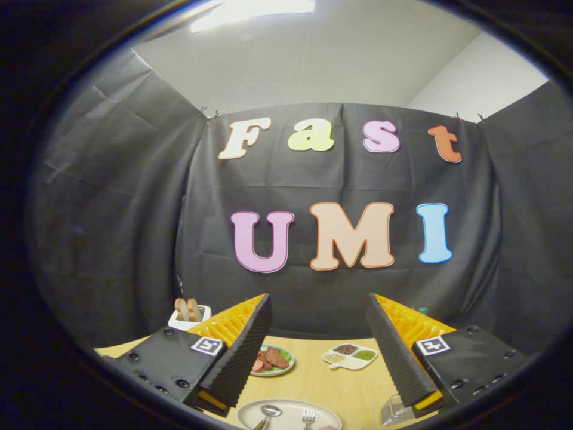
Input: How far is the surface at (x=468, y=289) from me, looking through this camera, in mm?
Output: 534 millimeters.
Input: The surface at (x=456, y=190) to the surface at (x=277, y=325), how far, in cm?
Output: 114.0 centimeters.
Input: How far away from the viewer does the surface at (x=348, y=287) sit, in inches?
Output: 28.7 inches.
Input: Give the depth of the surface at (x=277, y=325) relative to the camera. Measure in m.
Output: 0.772 meters.
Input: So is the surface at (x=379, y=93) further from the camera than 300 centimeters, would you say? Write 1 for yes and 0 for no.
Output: 0
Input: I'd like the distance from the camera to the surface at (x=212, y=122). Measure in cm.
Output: 112.0 centimeters.
